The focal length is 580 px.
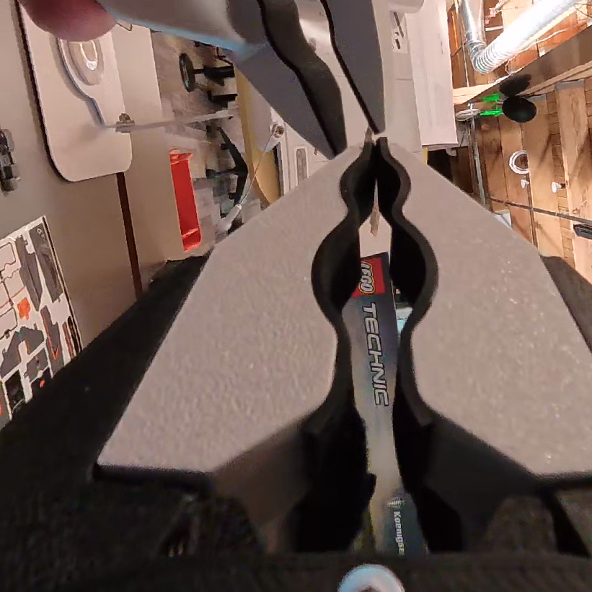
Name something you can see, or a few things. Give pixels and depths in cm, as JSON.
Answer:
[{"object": "printed booklet", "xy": [373, 356], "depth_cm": 66.0}]

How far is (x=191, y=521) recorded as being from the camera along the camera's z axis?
0.216ft

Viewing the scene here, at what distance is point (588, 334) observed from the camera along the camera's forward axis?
0.255 ft

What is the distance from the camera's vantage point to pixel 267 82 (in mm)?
164

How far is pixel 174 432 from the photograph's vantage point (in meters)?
0.074

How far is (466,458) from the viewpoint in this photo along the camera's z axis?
0.231 ft

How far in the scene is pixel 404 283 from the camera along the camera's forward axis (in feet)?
0.356

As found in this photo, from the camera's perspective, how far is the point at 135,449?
7.3cm
